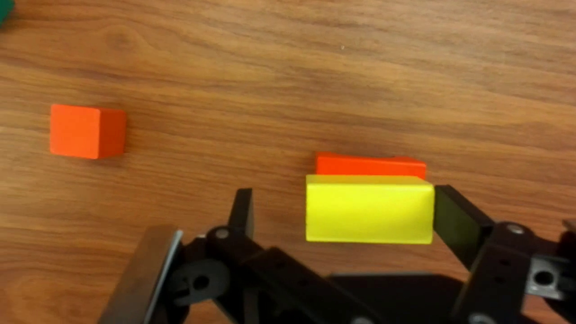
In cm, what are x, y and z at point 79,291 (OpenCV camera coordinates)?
(-15.6, 9.6, 24.7)

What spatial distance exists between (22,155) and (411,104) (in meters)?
0.272

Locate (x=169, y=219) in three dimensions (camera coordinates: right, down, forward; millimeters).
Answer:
(-85, 40, 235)

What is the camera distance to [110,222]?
0.238 m

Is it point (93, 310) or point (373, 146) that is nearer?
point (373, 146)

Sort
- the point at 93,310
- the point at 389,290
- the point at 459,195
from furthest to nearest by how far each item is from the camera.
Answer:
1. the point at 93,310
2. the point at 459,195
3. the point at 389,290

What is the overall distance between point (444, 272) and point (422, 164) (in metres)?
0.093

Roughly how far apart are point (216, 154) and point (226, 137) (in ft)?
0.044

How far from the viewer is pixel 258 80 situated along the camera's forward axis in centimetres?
21.8

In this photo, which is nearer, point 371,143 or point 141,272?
point 141,272

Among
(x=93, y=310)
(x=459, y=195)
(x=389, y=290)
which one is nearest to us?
(x=389, y=290)

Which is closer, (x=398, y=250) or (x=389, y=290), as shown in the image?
(x=389, y=290)

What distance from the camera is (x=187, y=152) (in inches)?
8.95

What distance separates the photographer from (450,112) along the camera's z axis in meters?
0.213

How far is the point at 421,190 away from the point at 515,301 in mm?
79

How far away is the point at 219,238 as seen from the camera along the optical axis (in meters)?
0.111

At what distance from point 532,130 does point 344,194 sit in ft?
0.485

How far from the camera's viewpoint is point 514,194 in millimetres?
218

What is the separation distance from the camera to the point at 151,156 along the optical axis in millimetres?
229

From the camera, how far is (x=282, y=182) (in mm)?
226

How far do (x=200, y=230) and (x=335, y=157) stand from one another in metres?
0.113

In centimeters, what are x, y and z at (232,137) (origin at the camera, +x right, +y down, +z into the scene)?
(-3.8, -1.7, 22.4)

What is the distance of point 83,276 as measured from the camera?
245mm
